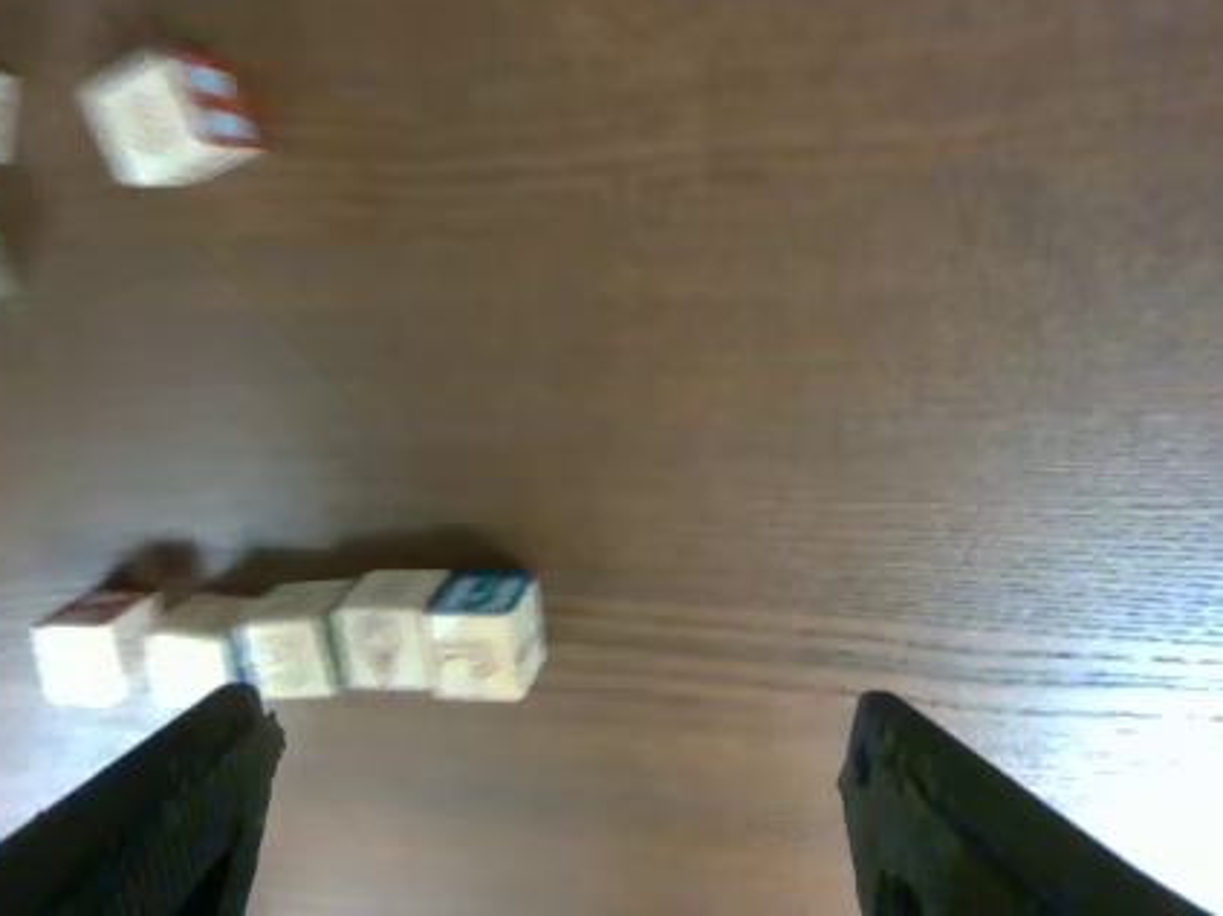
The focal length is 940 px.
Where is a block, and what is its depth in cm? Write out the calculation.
Pixel: (383, 640)
Edge pixels: (390, 570), (390, 689)
Apparent size = 689 - 570 = 119 px
Physical size: about 3.9 cm
Distance from the camera = focal length * physical size / apparent size = 940 * 3.9 / 119 = 30.8 cm
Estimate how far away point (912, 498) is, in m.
0.283
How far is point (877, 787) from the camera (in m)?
0.086
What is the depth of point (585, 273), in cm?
28.9
